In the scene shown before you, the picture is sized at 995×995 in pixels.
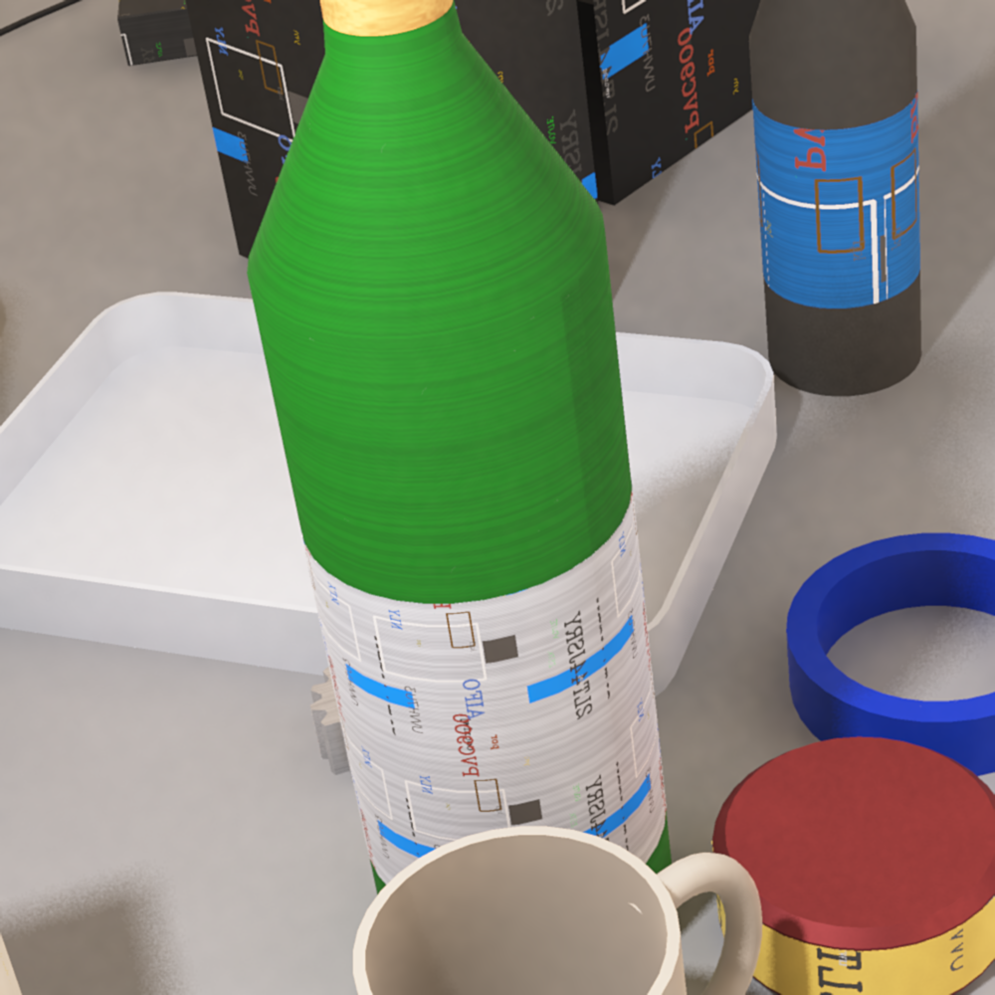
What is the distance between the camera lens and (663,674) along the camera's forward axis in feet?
2.578

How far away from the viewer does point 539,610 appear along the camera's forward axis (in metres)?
0.596

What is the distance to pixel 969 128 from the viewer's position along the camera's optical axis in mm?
1074

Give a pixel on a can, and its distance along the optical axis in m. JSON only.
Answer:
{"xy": [866, 868], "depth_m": 0.665}

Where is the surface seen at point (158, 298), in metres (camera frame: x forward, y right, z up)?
(0.984, -0.140, 0.082)

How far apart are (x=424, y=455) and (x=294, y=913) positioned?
218 millimetres

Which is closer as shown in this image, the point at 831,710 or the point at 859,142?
the point at 831,710

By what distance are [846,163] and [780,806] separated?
27.1 centimetres

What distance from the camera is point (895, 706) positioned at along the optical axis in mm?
734

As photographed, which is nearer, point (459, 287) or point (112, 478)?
point (459, 287)

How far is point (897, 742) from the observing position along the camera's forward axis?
0.705 meters

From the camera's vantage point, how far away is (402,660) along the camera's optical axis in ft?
1.986

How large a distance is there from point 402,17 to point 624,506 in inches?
5.75

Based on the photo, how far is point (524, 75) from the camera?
90.0cm

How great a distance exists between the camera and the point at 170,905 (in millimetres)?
736

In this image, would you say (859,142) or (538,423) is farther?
(859,142)

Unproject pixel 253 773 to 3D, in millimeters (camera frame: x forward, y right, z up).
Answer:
(780, -80, -91)
